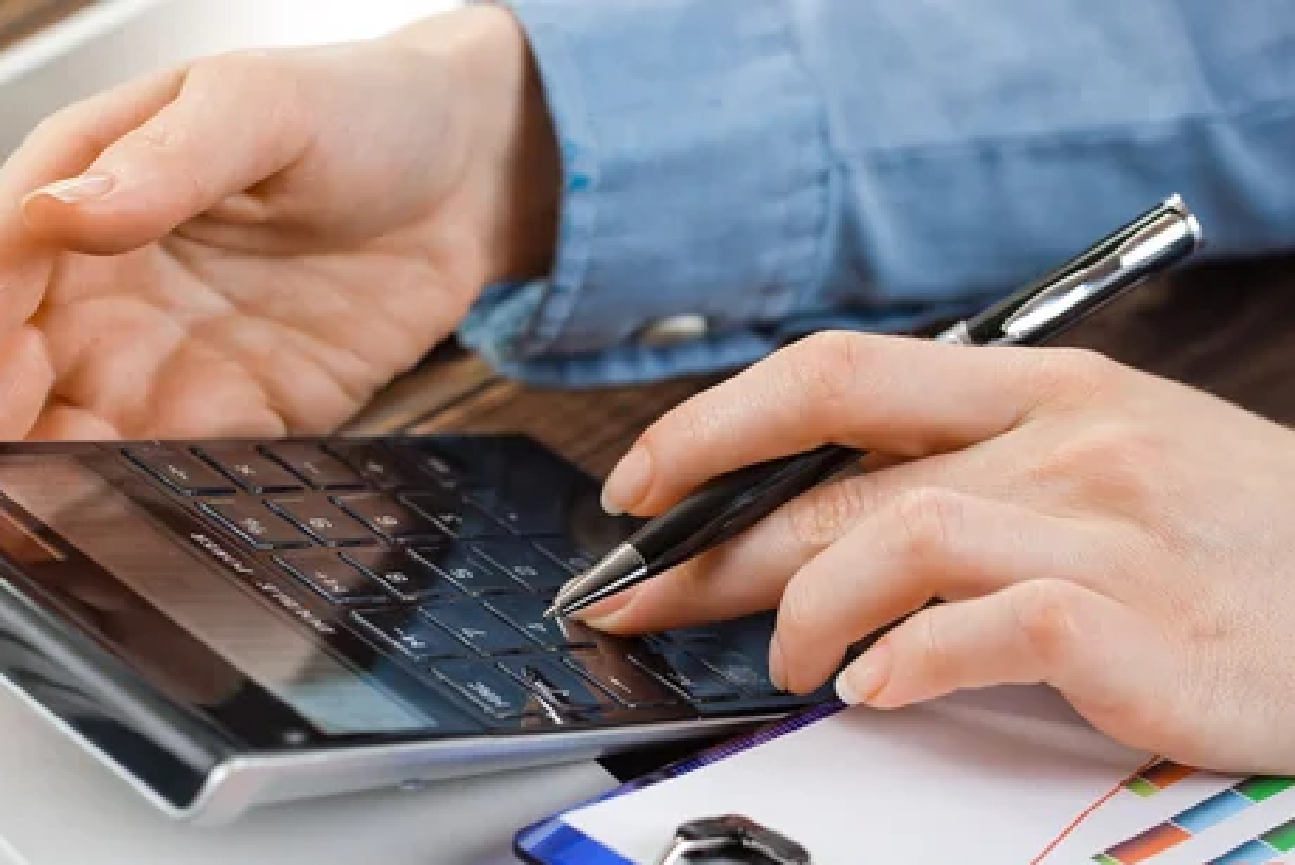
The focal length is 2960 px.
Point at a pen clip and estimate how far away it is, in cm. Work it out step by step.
Position in the image: (1104, 271)
Edge pixels: (1003, 339), (1192, 218)
Span in the image = √((1192 - 1003)² + (339 - 218)²) = 224 px
Actual span ≈ 3.8 cm
Depth = focal length × actual span / span in the image = 2960 × 3.8 / 224 = 50.2 cm
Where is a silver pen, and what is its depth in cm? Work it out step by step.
Position in the image: (829, 460)
Edge pixels: (547, 612), (1195, 218)
Span in the image = √((1195 - 547)² + (612 - 218)²) = 758 px
Actual span ≈ 12.8 cm
Depth = focal length × actual span / span in the image = 2960 × 12.8 / 758 = 50.0 cm
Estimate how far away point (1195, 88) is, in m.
0.634
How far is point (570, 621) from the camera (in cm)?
46.5
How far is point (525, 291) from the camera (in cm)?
61.2
